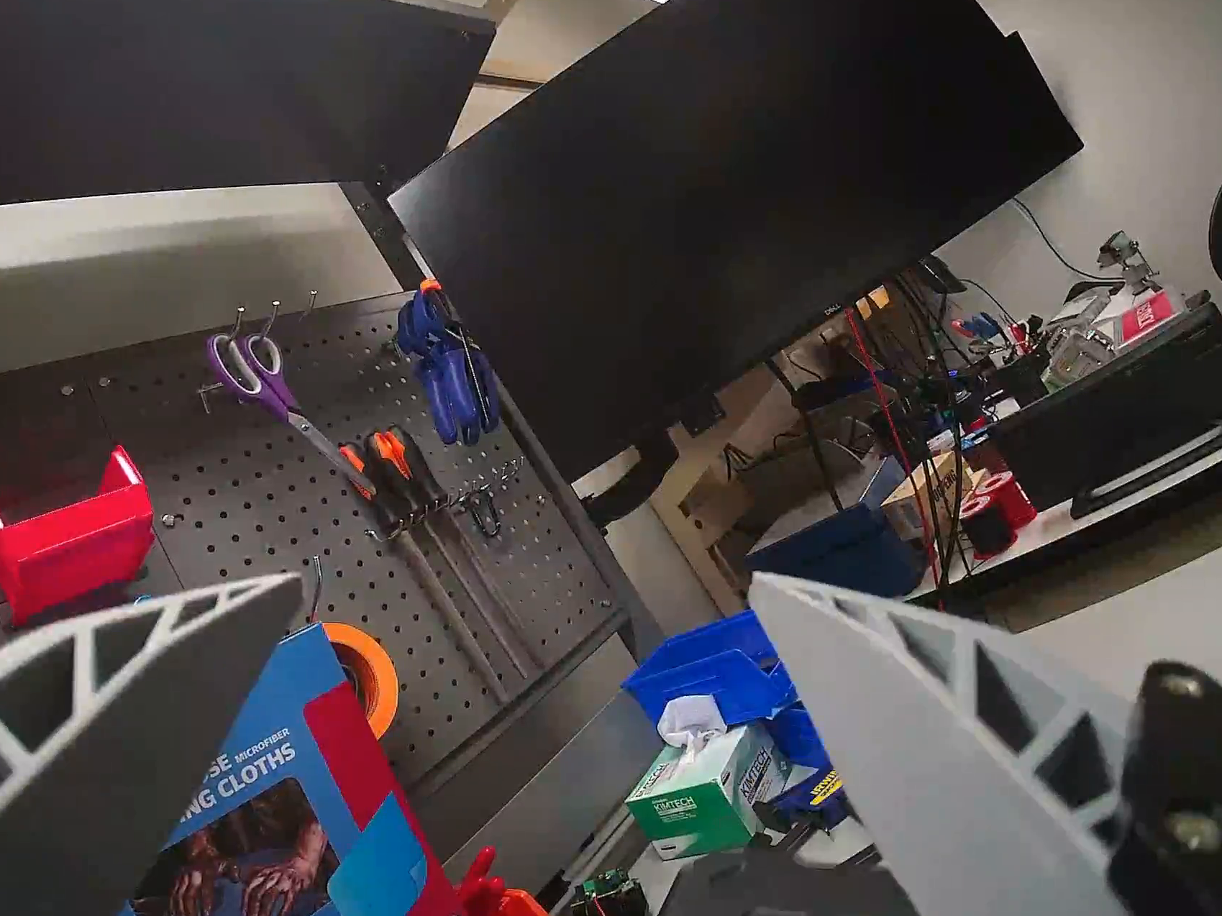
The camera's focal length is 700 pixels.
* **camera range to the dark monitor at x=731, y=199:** 662 mm
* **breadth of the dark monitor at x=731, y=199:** 343 mm
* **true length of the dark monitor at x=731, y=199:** 603 mm
